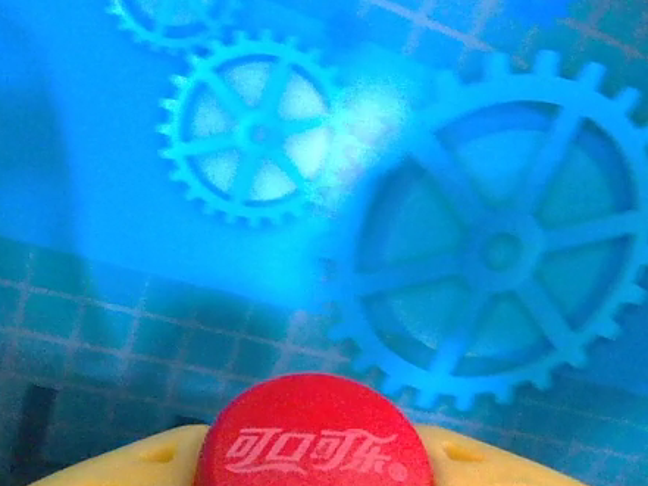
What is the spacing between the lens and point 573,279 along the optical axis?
0.464 m

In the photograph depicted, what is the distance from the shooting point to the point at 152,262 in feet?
1.251

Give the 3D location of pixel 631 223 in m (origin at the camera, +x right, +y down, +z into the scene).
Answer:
(0.239, -0.015, 0.455)

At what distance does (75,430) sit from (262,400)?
0.392 meters

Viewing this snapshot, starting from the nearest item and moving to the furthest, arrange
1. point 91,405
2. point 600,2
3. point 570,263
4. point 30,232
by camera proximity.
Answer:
point 30,232 → point 600,2 → point 91,405 → point 570,263

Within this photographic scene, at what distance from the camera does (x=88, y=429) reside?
41.7 centimetres

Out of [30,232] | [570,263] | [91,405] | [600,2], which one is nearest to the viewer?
[30,232]

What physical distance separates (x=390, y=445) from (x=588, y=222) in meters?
0.416

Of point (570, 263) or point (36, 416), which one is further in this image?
point (570, 263)

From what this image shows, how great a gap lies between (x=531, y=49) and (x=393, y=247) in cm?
16.1

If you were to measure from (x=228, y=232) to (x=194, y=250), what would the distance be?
2.6 centimetres

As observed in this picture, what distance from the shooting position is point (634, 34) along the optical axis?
39.5 cm

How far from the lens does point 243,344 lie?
16.53 inches

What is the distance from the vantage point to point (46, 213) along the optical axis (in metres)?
0.353

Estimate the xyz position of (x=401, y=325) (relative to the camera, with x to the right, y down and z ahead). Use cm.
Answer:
(6.0, 6.4, 44.5)

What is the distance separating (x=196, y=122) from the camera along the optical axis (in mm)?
354

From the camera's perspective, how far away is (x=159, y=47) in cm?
33.3

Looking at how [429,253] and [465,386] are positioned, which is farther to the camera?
[465,386]

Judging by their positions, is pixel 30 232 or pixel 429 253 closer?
pixel 30 232

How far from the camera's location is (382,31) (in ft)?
1.176

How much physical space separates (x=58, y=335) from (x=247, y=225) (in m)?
0.152

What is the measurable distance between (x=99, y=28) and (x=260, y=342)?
0.236 meters

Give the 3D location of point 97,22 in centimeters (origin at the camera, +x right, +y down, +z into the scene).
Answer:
(-12.9, -12.6, 32.1)
